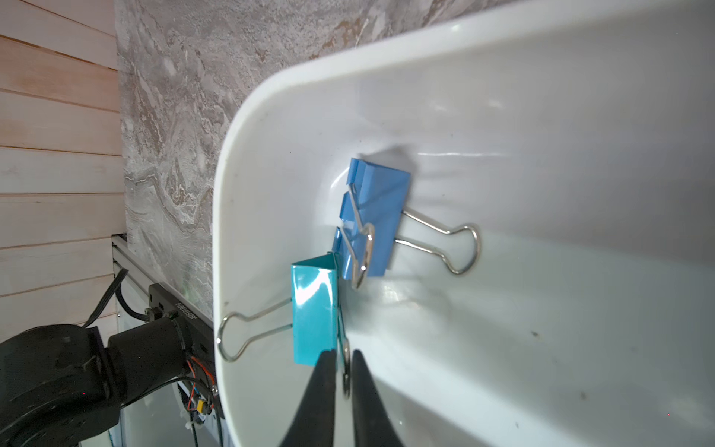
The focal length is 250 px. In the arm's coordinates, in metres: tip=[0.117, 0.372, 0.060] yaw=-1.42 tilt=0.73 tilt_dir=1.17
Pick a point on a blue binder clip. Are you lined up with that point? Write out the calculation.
Blue binder clip: pixel (379, 216)
Where the gripper would land if lowered straight down: (397, 316)
Offset right in the image ≈ 0.000 m
Offset up in the image ≈ 0.051 m
Image right, in the arm's axes = (cos(yaw), sin(yaw)) = (cos(-1.42), sin(-1.42)) = (0.150, -0.989)
Image up, in the arm's axes = (-sin(yaw), cos(yaw)) = (0.989, 0.150)
Move = offset right · image right + offset up · image up = 0.000 · (0.150, -0.989) + 0.051 · (0.989, 0.150) = (0.050, 0.008) m
Goal = tip + move = (0.117, 0.372) + (0.050, 0.008) = (0.167, 0.380) m
Distance to move = √(0.050² + 0.008²) = 0.051 m
Lined up (within 0.02 m)? 0.051 ≥ 0.02, so no
